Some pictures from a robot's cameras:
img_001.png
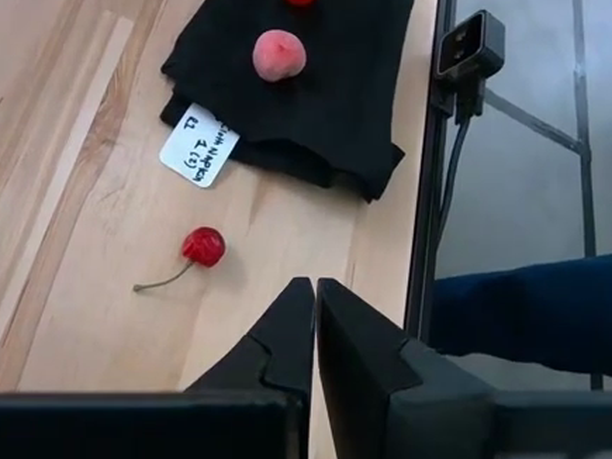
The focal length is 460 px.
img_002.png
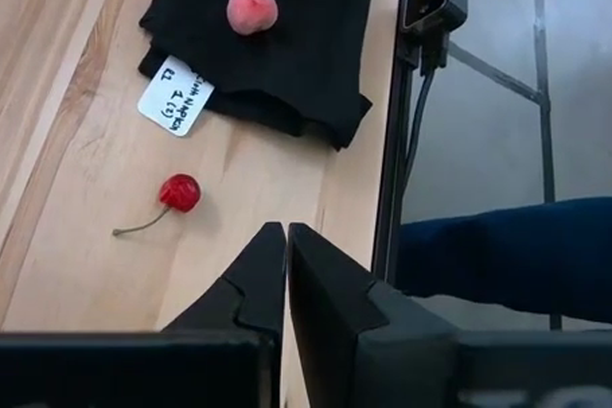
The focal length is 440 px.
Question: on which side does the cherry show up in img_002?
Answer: Left

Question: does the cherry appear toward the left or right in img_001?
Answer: Left

